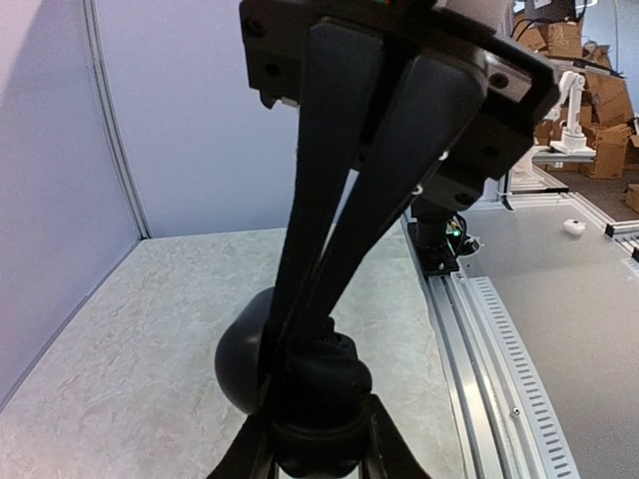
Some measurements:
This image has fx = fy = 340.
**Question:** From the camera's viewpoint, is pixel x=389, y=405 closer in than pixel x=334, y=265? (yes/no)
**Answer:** no

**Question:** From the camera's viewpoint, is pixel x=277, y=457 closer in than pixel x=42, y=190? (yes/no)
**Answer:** yes

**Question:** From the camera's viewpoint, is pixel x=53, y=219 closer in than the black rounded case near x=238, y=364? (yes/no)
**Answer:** no

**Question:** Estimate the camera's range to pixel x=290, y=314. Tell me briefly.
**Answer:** The depth of pixel x=290, y=314 is 7 cm.

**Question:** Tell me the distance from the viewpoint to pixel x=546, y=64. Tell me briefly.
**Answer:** The distance between the lens and pixel x=546, y=64 is 8 cm.

